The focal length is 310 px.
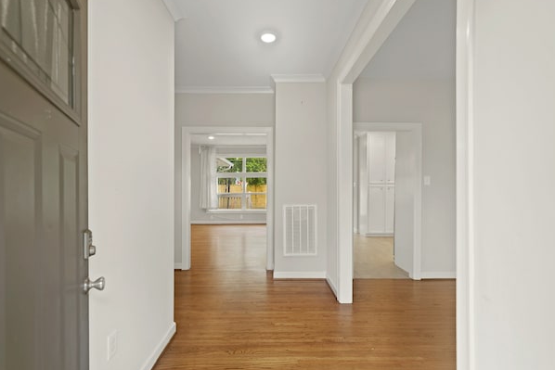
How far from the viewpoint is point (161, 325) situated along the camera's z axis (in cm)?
211

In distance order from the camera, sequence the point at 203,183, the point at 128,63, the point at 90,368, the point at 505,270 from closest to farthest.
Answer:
1. the point at 505,270
2. the point at 90,368
3. the point at 128,63
4. the point at 203,183

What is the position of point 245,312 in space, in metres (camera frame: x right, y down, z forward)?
(-0.29, 1.16, 2.80)

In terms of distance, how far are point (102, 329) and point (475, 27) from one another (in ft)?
6.17

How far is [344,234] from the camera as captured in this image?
317 cm

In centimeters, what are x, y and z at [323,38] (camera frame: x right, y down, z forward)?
(42, -135, 286)

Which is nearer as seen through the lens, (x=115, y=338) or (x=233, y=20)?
(x=115, y=338)

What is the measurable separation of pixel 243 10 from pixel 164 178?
55.9 inches

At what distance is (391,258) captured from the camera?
4993mm

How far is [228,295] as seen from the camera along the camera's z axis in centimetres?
327

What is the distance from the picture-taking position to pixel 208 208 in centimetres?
932

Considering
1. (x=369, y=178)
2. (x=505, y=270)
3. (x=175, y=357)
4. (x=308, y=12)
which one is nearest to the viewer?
(x=505, y=270)

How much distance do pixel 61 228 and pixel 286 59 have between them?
291cm

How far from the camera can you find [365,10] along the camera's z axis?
2.34 m

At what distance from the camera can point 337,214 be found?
3.28m

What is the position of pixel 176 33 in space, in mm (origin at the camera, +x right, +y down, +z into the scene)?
(-902, -1354, 2749)

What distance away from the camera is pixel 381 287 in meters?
3.60

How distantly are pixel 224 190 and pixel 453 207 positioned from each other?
7.08m

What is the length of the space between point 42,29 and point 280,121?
3.17 meters

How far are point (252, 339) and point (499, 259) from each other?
1836 mm

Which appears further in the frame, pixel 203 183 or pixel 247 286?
pixel 203 183

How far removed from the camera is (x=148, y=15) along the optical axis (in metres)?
1.90

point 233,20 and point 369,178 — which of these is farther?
point 369,178
